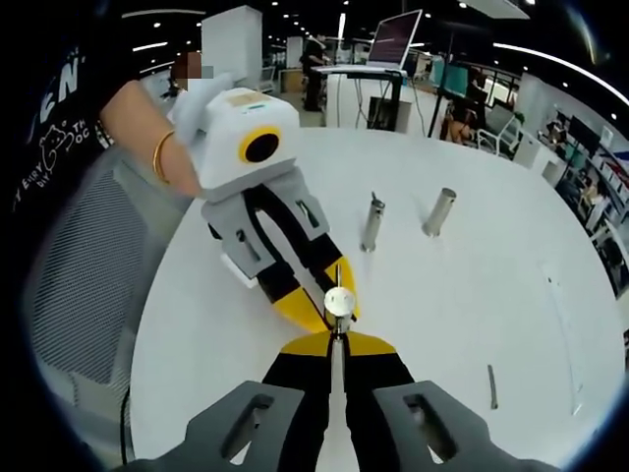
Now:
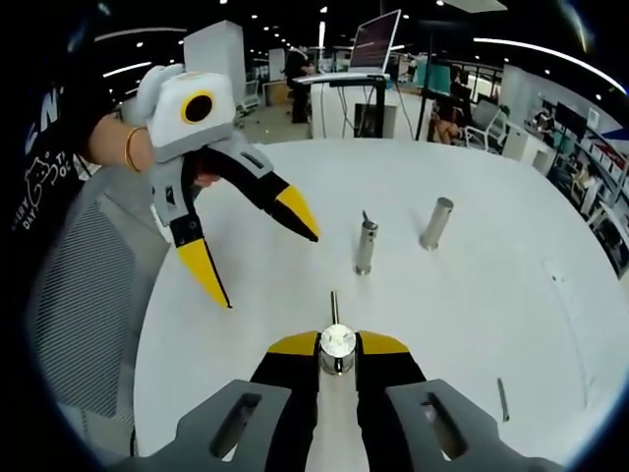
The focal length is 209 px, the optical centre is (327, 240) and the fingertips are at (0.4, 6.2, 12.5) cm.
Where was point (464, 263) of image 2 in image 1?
[462, 252]
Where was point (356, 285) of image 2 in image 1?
[361, 261]
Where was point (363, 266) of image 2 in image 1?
[368, 244]
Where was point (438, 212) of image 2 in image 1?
[442, 201]
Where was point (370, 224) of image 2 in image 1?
[378, 203]
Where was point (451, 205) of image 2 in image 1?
[454, 195]
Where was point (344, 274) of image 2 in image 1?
[350, 250]
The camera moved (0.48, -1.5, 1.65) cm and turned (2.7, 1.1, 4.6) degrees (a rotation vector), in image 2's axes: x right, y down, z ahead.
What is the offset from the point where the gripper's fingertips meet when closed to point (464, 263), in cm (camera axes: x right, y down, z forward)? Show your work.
Same point in image 1: (462, 252)
Lens distortion: too large to triangulate
Estimated depth ≈ 21.6 cm
Right of the camera ≈ 16.8 cm
Down from the camera ≈ 2.8 cm
From the fingertips = (right, down, depth) - fingertips = (16.8, 2.8, 21.6) - (0.4, 6.2, 12.5) = (16.4, -3.4, 9.1) cm
Would the fingertips close on that exact spot? no
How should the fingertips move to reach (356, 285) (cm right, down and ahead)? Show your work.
Same point in image 1: (361, 261)
Lens distortion: small
With the camera's turn undone = (361, 261) rotated by (-2.7, -1.1, -4.6) degrees = (359, 268)
Parallax in y = 268 - 285 = -17 px
Pixels from centre = 268 - 240 = 28 px
Depth = (focal length × move down - pixels from centre × move ahead) / parallax = (209 × (-1.5) - 28 × 1.65) / (-17) = (-313.5 - 46.2) / (-17) = -359.7 / (-17) = 21.2 cm
Right of the camera = (x - centre x) × depth / focal length = (356 - 327) × 21.2 / 209 = 2.9 cm
Down from the camera = (y - centre y) × depth / focal length = (285 - 240) × 21.2 / 209 = 4.6 cm
From the fingertips = (right, down, depth) - fingertips = (2.9, 4.6, 21.2) - (0.4, 6.2, 12.5) = (2.5, -1.6, 8.7) cm
Would the fingertips close on that exact spot? no
